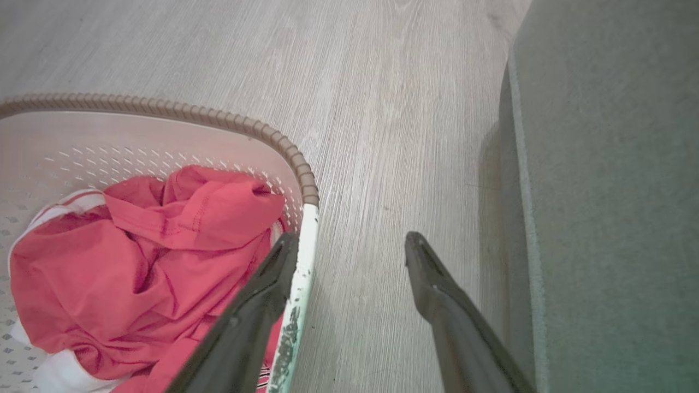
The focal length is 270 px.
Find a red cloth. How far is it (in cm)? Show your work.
Position in the image: (132, 269)
Opposite edges: (66, 348), (204, 167)
Size in the image = √((204 − 66)² + (348 − 167)²) = 228 px
Real size ≈ 19.5 cm
Distance = focal length × real size / size in the image = 270 × 19.5 / 228 = 23.1 cm
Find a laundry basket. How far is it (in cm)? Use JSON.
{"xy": [83, 141], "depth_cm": 24.5}
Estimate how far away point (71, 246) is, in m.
0.254
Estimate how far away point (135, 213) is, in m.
0.267
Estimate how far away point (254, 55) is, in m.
0.471
